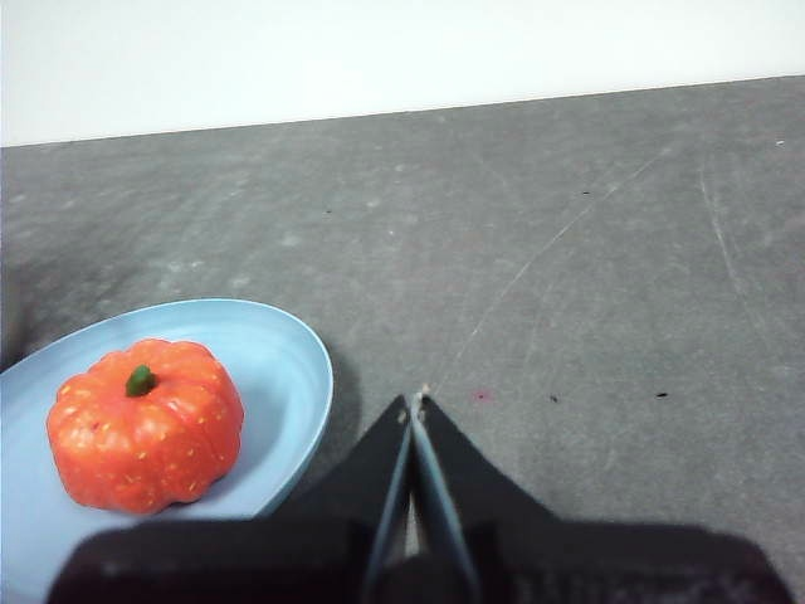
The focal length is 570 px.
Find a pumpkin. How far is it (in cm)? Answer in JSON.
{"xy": [144, 427], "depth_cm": 23.2}
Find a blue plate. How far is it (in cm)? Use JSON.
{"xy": [274, 359], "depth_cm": 33.5}
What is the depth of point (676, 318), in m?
0.34
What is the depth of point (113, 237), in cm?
51.6
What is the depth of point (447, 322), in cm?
35.7
